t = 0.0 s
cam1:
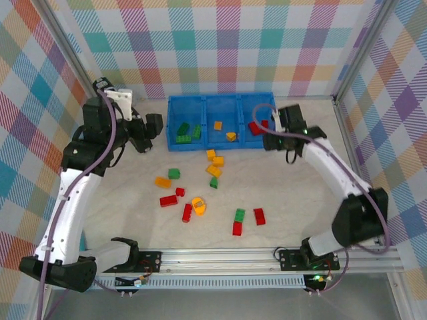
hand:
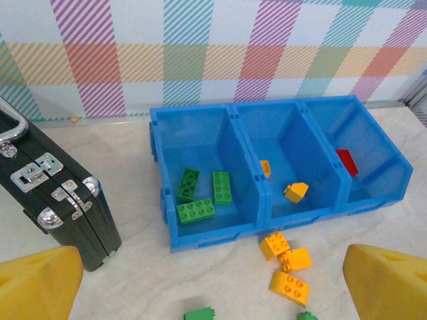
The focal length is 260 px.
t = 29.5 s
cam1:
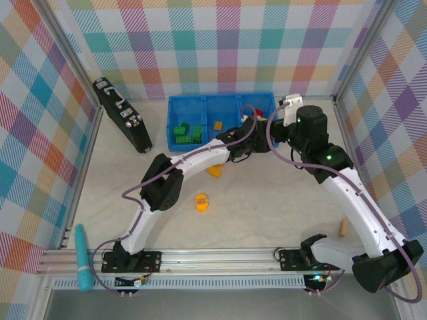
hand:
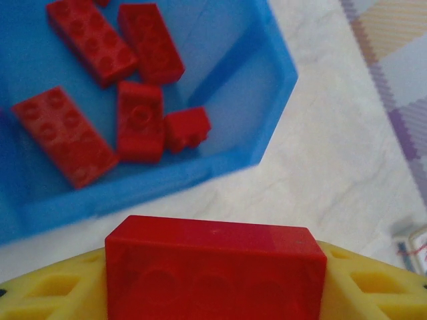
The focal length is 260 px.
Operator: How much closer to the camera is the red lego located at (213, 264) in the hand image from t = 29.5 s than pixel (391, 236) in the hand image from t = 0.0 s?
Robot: 45.1 centimetres
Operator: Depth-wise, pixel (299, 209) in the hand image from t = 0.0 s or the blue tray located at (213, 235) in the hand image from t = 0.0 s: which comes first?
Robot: the blue tray located at (213, 235) in the hand image from t = 0.0 s
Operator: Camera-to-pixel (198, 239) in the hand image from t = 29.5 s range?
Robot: 7.4 centimetres
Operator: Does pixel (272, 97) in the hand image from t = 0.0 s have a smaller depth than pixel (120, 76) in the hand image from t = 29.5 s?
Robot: nope
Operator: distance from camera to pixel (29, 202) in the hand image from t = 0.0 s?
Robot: 24.0 centimetres
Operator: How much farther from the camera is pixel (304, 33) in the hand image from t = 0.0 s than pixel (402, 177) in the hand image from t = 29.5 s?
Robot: 19.2 centimetres
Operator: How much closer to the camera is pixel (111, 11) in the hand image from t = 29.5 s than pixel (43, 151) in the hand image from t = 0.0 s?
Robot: 4.8 centimetres
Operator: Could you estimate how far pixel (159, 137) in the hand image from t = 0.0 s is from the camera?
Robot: 43.8 centimetres
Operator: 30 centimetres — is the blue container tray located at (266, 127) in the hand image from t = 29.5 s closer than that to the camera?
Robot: yep
